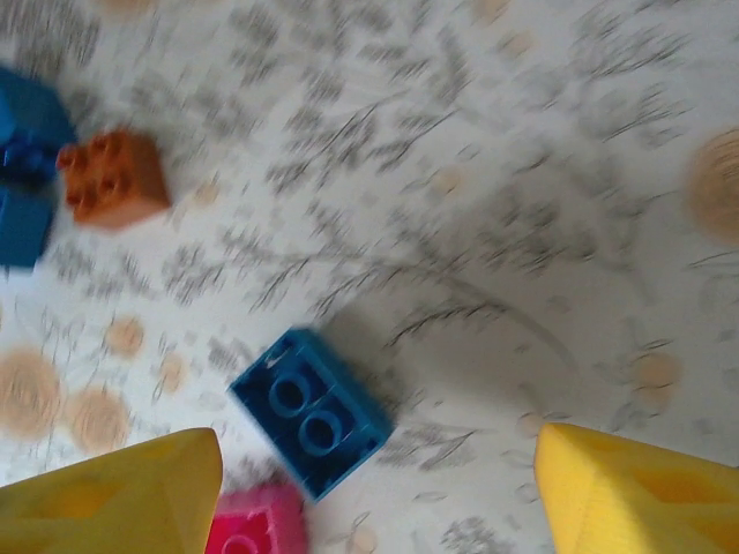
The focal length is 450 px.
**Question:** left/right distance from the fingertips to the brown-orange lego @ (113, 178)
Answer in a sentence.
**Answer:** The left-right offset of the brown-orange lego @ (113, 178) with respect to the end effector is 99 millimetres to the left.

**Question:** left/right distance from the fingertips to the blue lego @ (325, 424)
Answer in a sentence.
**Answer:** The left-right offset of the blue lego @ (325, 424) with respect to the end effector is 17 millimetres to the left.

**Question:** left/right distance from the fingertips to the pink lego @ (258, 519)
Answer in a sentence.
**Answer:** The left-right offset of the pink lego @ (258, 519) with respect to the end effector is 40 millimetres to the left.

